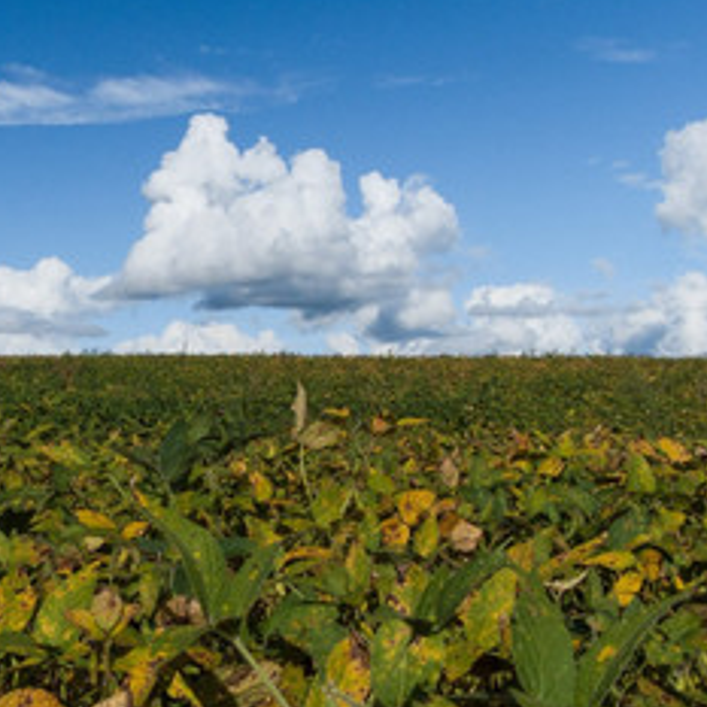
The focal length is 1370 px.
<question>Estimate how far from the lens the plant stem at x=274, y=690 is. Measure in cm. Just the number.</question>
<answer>79.3</answer>
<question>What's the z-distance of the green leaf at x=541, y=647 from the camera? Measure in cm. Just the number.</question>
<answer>84.5</answer>
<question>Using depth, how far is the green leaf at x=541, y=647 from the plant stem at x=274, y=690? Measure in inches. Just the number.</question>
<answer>7.0</answer>
